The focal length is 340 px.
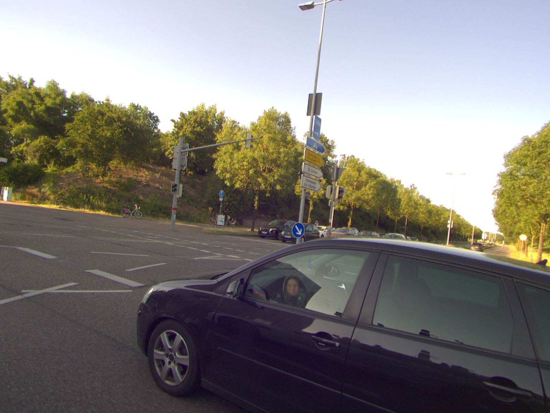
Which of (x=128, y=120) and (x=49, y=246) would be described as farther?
(x=128, y=120)

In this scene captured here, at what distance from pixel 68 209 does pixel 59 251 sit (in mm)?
22968

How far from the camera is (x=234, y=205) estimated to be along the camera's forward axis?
127 feet

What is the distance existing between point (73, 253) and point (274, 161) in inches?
841

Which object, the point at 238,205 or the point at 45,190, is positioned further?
the point at 238,205

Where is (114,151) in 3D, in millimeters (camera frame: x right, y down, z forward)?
(-16627, -5420, 35035)

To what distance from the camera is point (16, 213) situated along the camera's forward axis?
2061 cm

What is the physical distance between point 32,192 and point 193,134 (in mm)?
18587

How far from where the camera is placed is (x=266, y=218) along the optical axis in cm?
4930

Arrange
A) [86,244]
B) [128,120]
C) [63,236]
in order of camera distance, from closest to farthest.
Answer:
[86,244]
[63,236]
[128,120]

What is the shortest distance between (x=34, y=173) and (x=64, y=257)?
35181 mm

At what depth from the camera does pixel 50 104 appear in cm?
4228

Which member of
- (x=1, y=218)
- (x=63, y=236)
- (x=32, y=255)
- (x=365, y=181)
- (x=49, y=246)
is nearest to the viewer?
(x=32, y=255)

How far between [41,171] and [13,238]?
32.4m

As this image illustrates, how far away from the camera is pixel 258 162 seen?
27949 millimetres

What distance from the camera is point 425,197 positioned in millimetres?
78269

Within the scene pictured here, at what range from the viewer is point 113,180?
1422 inches

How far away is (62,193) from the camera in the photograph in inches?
1245

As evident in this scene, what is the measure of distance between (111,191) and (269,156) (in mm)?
16341

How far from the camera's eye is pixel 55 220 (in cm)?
1978

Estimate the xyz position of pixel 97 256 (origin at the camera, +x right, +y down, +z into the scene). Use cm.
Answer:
(-450, 121, 850)

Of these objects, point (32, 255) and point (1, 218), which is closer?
point (32, 255)

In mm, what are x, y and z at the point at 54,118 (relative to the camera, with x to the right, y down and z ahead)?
(-28055, -10708, 43074)
